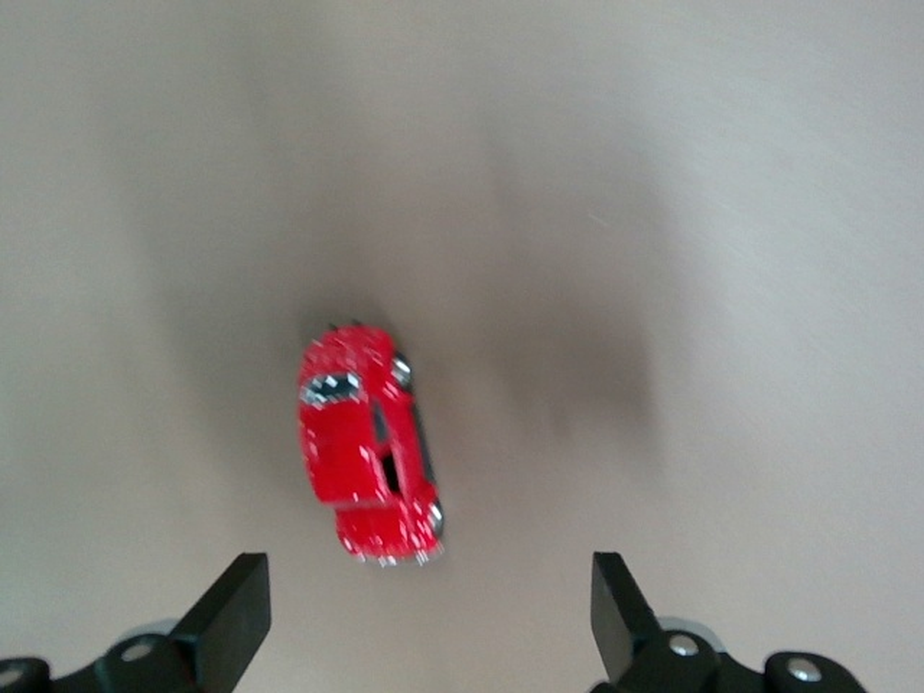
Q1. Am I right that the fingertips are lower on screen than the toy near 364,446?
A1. Yes

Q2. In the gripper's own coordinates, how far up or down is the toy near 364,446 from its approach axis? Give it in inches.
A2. 0.9 in up

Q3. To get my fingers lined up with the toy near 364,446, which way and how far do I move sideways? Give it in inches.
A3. 1.1 in left

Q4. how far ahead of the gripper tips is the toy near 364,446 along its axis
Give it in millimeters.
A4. About 46 mm

